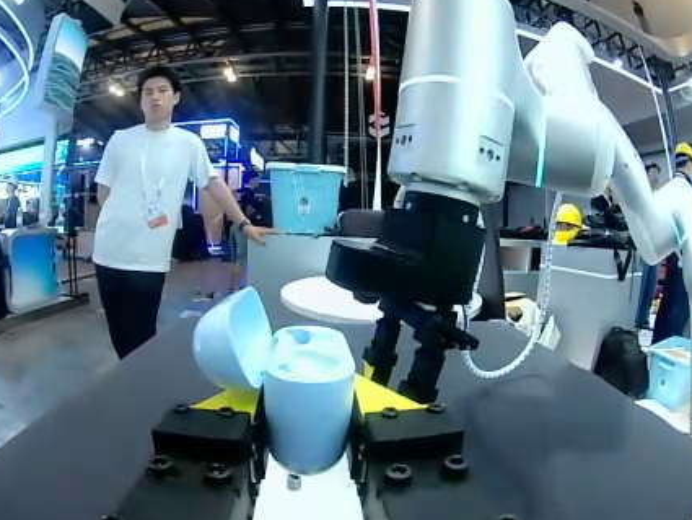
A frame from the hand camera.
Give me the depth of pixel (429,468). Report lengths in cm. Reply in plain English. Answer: Around 6.9 centimeters.
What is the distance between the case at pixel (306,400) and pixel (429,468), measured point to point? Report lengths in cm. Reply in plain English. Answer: My estimate is 3.7 centimeters.
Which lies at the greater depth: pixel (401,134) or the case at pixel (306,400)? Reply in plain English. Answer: Pixel (401,134), by depth.
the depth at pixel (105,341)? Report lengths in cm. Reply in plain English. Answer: 197.1 centimeters from the camera.
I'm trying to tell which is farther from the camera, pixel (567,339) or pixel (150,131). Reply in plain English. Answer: Pixel (567,339), it's more distant.
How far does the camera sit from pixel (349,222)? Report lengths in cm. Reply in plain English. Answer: It's 140.2 centimeters away.
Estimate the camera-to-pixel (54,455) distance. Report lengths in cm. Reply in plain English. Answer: About 16.9 centimeters from the camera.
